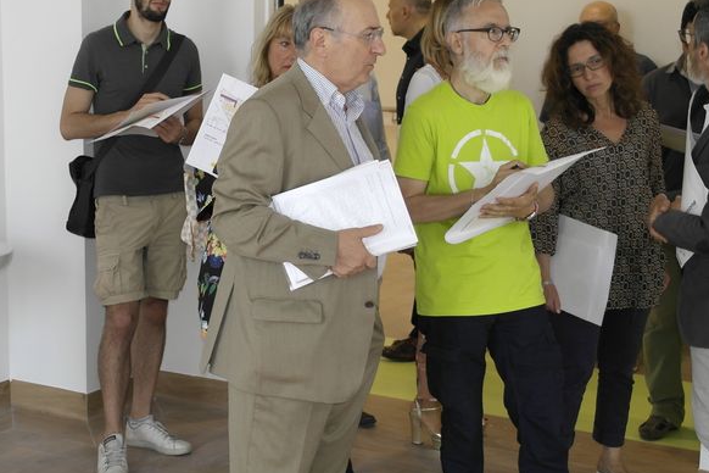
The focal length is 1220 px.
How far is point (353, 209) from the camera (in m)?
2.970
